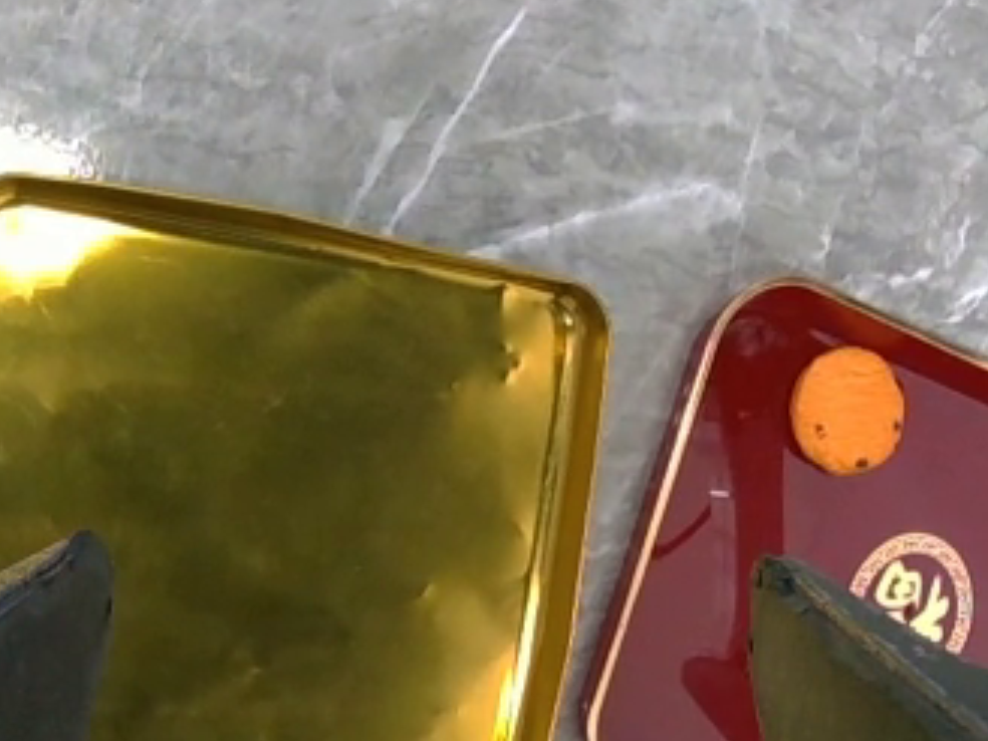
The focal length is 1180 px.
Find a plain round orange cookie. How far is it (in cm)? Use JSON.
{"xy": [847, 399], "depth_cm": 37.5}
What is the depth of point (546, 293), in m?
0.340
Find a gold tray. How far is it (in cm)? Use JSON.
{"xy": [317, 429], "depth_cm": 32.0}
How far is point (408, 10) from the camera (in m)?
0.321
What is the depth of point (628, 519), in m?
0.358
